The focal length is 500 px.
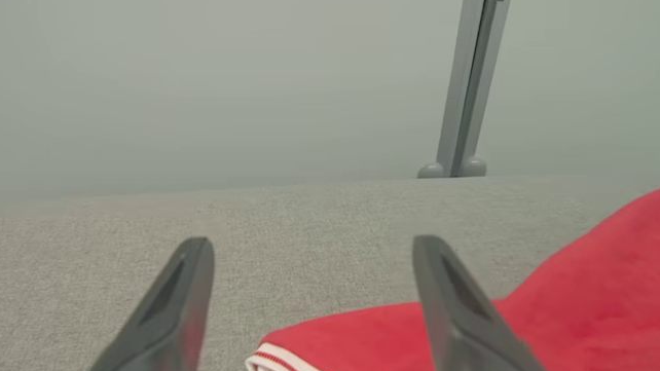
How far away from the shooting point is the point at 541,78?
2.426 ft

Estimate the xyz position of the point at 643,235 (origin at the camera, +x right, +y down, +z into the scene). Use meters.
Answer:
(0.158, 0.026, 0.253)

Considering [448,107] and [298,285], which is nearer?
[298,285]

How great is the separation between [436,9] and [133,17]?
37.5 centimetres

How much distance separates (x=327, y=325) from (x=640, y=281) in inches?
5.80

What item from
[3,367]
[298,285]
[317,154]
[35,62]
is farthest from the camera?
[317,154]

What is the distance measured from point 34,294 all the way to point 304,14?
1.527 ft

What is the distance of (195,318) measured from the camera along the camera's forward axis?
0.280 ft

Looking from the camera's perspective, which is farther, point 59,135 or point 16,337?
point 59,135

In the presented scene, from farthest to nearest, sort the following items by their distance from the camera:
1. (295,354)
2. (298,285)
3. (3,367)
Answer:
(298,285) > (3,367) > (295,354)

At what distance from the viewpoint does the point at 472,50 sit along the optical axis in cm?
70.1

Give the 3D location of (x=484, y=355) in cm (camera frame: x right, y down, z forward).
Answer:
(2.3, 2.6, 7.5)

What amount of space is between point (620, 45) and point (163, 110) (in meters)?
0.642

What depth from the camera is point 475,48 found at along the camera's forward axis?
2.308 feet

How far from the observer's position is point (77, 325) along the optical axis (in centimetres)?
26.7

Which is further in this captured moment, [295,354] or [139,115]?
[139,115]

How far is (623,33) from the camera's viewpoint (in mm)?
721

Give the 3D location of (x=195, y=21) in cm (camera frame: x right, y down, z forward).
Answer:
(-16.1, -19.8, 61.9)

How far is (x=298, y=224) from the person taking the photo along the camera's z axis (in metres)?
0.369

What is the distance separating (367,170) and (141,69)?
33.9cm

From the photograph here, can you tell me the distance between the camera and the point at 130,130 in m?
0.668

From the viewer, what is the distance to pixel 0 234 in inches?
14.00
